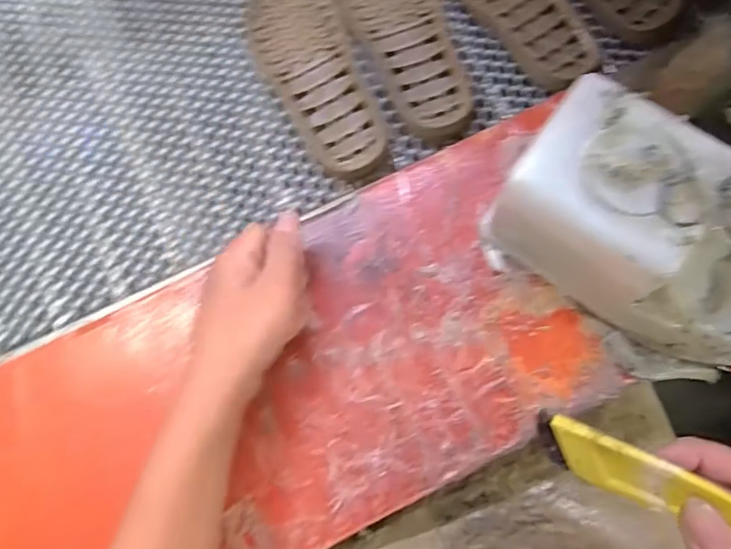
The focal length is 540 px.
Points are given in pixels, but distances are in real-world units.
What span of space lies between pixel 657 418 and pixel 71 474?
20.82 inches

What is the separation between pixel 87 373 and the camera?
455mm

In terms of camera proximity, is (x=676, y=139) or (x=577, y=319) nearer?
(x=676, y=139)

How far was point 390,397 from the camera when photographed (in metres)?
0.431

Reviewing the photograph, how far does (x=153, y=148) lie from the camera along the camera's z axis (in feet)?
1.736

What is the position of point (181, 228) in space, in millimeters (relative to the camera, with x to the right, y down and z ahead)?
(-173, -46, 516)

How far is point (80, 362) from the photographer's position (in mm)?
455

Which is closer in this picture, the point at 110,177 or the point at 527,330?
the point at 527,330

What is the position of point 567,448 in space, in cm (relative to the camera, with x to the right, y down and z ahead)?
(10.7, 9.0, 29.6)

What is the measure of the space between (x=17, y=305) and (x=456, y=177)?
1.365 ft

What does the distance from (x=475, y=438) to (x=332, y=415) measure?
110 millimetres

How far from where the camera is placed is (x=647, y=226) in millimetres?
318

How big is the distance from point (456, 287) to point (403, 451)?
13.1 cm

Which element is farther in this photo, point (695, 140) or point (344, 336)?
point (344, 336)

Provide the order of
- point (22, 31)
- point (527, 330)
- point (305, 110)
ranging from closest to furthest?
point (527, 330) → point (305, 110) → point (22, 31)

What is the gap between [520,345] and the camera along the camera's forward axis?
0.431 metres

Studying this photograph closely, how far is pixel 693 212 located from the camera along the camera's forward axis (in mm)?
313

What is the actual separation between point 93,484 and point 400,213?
32.1 centimetres

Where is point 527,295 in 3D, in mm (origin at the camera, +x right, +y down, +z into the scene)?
(133, 16, 444)

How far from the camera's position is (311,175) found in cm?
51.4

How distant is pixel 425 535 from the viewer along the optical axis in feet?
1.547

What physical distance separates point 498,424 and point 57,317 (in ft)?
1.299

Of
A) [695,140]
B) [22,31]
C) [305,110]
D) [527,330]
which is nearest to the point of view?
[695,140]
